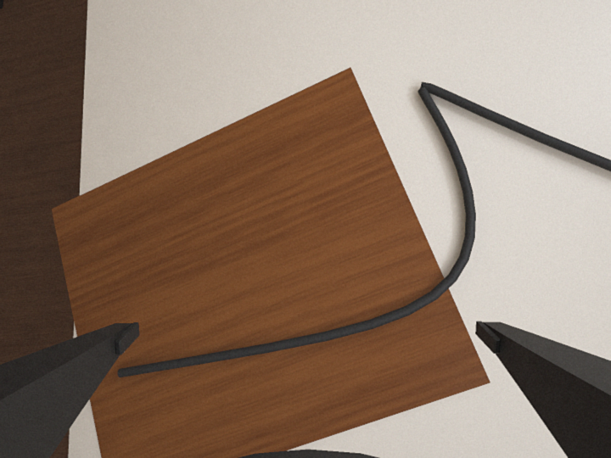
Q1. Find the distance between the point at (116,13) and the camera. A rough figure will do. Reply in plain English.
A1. Depth: 0.42 metres.

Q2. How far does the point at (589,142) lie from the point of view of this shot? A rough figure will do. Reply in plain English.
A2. It's 0.30 metres away.

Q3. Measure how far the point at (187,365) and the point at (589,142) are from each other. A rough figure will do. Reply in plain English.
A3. Just about 0.32 metres.

